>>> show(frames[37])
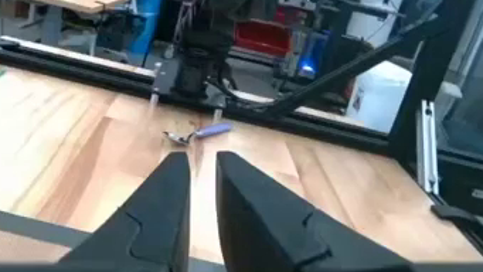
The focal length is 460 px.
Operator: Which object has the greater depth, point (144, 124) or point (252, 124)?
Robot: point (252, 124)
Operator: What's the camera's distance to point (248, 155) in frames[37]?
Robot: 66.0 cm
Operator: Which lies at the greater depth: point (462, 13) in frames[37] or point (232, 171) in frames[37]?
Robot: point (462, 13) in frames[37]
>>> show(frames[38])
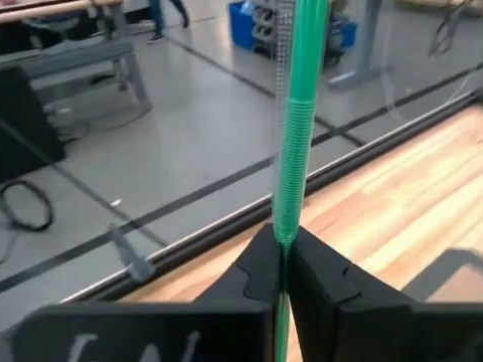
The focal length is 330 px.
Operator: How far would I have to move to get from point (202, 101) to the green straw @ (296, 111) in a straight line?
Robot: 284.6 cm
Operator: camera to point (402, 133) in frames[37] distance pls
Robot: 81.5 cm
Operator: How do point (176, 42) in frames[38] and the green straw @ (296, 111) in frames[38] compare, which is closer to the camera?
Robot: the green straw @ (296, 111) in frames[38]
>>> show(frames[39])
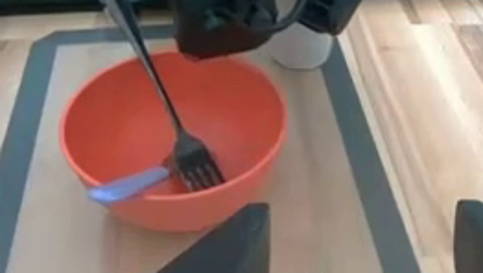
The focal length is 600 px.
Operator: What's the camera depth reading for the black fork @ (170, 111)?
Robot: 44.1 cm
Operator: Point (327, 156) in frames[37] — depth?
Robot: 74.5 cm
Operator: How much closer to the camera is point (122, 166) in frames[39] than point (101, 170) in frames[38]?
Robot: 165.8 cm
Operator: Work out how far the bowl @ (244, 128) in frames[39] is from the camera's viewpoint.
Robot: 46.3 cm
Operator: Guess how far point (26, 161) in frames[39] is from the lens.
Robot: 48.5 cm
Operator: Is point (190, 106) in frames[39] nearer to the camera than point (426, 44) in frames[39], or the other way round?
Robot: point (190, 106) in frames[39]
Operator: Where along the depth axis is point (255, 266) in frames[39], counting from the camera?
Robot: 8.4 cm
